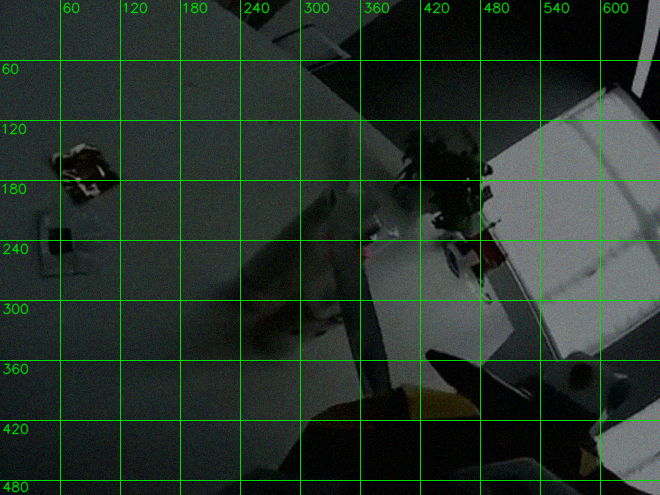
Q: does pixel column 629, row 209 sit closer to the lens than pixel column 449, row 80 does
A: Yes.
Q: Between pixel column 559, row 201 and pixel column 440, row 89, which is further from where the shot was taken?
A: Pixel column 440, row 89.
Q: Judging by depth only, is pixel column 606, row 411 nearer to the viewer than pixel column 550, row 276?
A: Yes.
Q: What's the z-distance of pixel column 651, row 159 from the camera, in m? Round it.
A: 1.5 metres.
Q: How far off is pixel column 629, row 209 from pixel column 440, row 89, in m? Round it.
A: 2.0 metres.
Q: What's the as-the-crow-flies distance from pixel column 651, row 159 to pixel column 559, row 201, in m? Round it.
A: 1.0 metres.
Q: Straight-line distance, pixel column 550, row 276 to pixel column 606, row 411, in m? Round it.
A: 2.3 metres.
